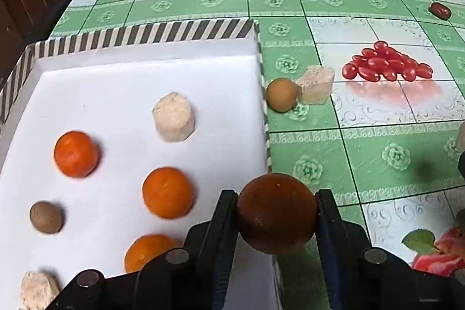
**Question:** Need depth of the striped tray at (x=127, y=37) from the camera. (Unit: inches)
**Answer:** Roughly 9.0 in.

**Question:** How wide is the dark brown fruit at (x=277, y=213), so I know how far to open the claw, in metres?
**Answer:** Roughly 0.028 m.

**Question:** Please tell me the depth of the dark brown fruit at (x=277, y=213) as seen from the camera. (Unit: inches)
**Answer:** Roughly 3.9 in.

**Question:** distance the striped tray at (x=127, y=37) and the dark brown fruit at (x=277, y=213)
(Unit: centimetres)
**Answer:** Roughly 20.7 cm.

